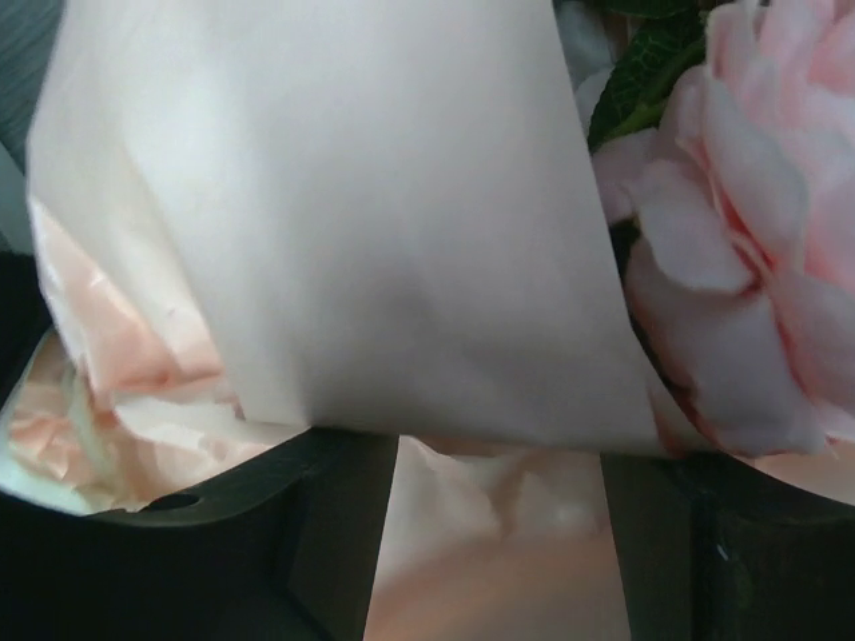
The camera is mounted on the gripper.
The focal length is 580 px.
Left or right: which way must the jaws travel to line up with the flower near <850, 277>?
It's right for the flower near <850, 277>.
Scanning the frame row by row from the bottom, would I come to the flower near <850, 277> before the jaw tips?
No.
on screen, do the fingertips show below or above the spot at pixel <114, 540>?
The fingertips appear above the spot at pixel <114, 540> in the photo.
